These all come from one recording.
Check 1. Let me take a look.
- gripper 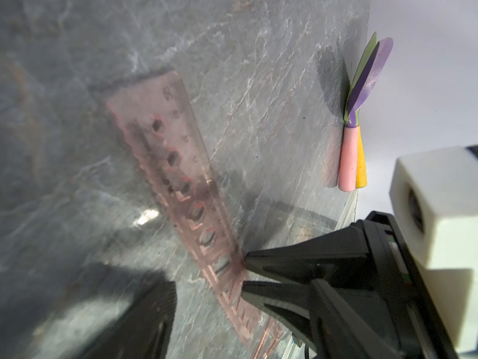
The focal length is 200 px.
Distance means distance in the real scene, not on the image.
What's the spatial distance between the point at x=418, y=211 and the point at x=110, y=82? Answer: The distance of the point at x=418, y=211 from the point at x=110, y=82 is about 0.109 metres.
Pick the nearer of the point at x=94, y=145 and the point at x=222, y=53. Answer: Of the point at x=94, y=145 and the point at x=222, y=53, the lower depth value goes to the point at x=94, y=145.
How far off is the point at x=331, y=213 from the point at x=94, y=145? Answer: Measured in 3D, the distance from the point at x=94, y=145 to the point at x=331, y=213 is 0.363 metres.
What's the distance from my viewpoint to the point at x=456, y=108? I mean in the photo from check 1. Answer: The point at x=456, y=108 appears at a camera distance of 0.320 metres.
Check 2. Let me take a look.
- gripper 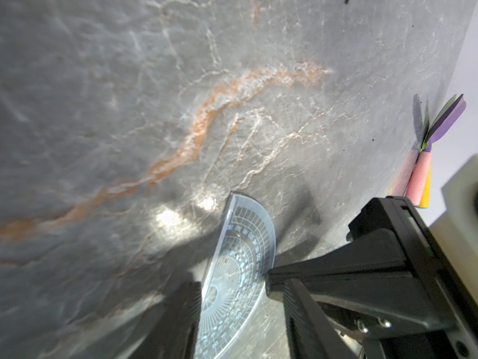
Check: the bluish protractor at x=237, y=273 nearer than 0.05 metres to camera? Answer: no
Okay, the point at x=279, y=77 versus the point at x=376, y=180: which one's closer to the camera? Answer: Of the point at x=279, y=77 and the point at x=376, y=180, the lower depth value goes to the point at x=279, y=77.
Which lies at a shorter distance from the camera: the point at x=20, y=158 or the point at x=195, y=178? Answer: Between the point at x=20, y=158 and the point at x=195, y=178, the one closer to the camera is the point at x=20, y=158.
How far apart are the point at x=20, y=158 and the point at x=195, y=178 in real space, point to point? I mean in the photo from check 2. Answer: A string stretched from the point at x=20, y=158 to the point at x=195, y=178 would measure 0.049 metres.
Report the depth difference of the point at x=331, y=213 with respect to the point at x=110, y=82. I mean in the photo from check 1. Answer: The point at x=331, y=213 sits deeper in the scene than the point at x=110, y=82, by 0.292 metres.
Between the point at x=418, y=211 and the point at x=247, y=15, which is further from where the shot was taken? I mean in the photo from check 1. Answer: Of the point at x=247, y=15 and the point at x=418, y=211, the one sitting further away is the point at x=247, y=15.
